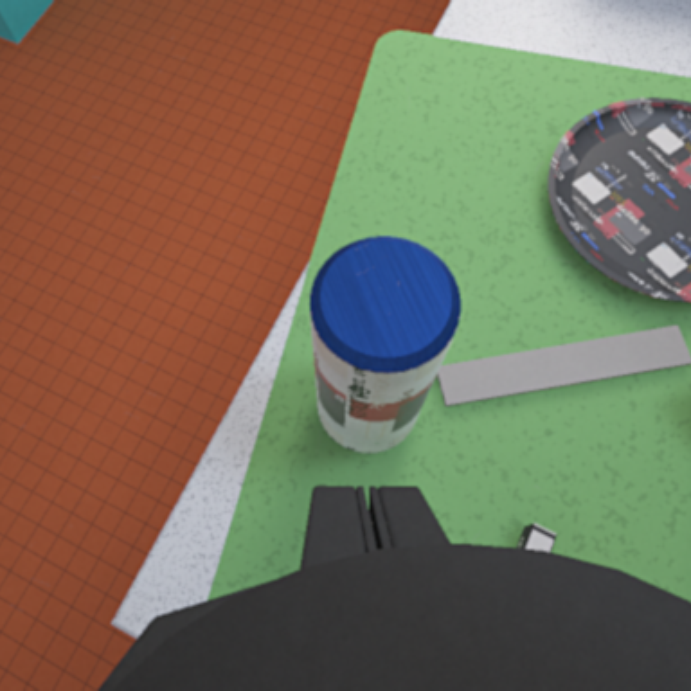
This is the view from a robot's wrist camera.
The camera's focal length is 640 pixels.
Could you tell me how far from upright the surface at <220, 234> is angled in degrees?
90°
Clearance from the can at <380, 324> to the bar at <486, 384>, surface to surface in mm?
14 mm
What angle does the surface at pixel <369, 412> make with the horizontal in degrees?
90°
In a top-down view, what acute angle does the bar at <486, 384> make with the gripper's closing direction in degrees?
10°
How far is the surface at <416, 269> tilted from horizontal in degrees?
0°
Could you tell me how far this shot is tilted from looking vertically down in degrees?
22°
